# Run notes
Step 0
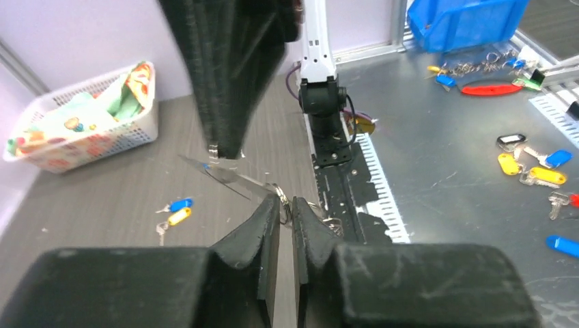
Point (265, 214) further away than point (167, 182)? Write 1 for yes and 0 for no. 0
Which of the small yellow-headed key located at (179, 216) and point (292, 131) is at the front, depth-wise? the small yellow-headed key located at (179, 216)
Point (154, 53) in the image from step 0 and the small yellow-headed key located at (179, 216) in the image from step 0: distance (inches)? about 19.2 inches
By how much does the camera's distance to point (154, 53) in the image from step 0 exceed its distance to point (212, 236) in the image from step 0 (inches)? about 10.2 inches
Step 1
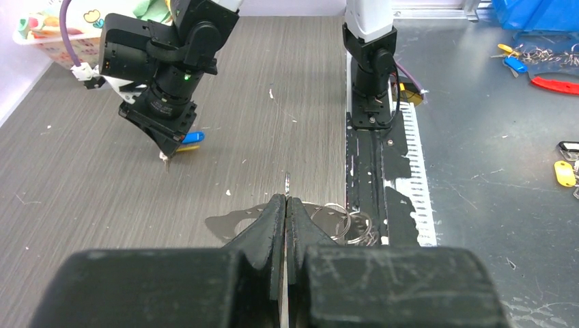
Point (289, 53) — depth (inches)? about 26.5 inches
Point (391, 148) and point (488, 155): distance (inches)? about 6.3 inches
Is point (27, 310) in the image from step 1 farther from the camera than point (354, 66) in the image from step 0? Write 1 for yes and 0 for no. 0
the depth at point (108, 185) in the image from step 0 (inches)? about 27.0 inches
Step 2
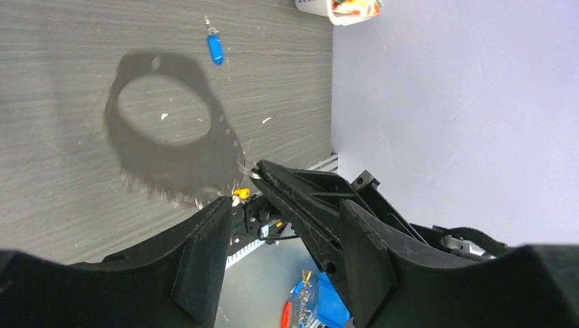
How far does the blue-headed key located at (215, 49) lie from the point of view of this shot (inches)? about 19.2 inches
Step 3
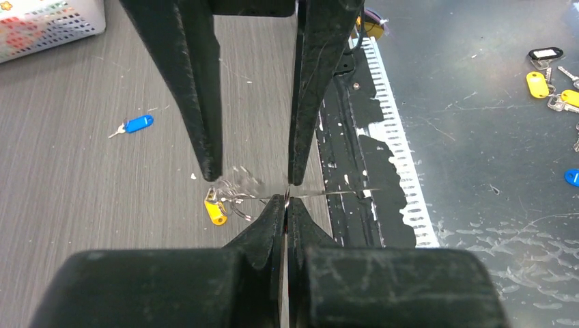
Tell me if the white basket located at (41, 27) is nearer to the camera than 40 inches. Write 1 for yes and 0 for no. 1
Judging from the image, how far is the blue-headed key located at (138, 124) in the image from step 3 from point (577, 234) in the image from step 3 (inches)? about 25.0 inches
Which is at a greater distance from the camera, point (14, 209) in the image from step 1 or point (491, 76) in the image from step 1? point (491, 76) in the image from step 1
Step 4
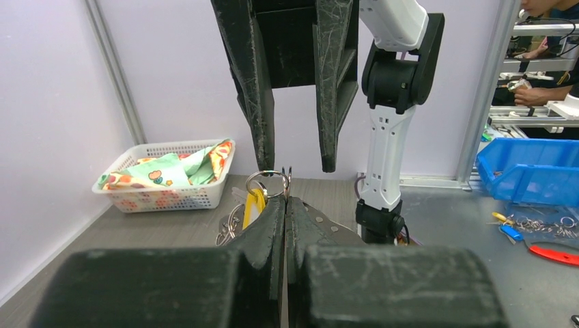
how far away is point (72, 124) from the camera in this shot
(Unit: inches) about 30.1 inches
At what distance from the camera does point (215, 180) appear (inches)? about 31.2 inches
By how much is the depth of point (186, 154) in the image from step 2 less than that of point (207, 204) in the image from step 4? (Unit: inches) 12.6 inches
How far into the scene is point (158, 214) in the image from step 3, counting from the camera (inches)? about 16.7 inches
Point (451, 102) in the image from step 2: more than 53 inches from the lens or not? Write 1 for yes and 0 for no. 0
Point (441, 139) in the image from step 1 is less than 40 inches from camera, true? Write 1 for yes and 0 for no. 1
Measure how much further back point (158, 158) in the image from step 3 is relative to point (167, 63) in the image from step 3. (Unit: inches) about 14.5 inches
